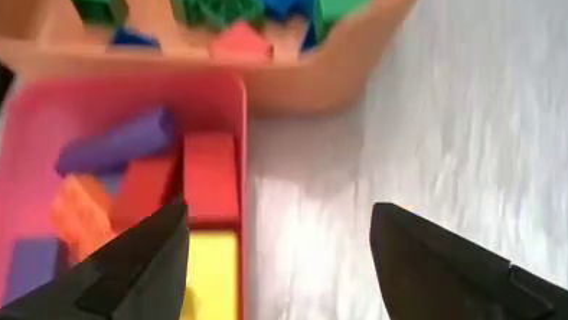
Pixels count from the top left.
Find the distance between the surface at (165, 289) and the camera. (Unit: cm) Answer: Approximately 8.4 cm
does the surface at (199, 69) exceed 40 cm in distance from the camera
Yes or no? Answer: No
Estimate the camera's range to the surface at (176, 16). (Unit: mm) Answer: Approximately 320 mm
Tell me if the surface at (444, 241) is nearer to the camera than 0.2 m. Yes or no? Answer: Yes
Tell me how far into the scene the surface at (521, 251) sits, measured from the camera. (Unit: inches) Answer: Approximately 10.7 in
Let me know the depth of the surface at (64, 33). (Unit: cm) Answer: Approximately 32.0 cm
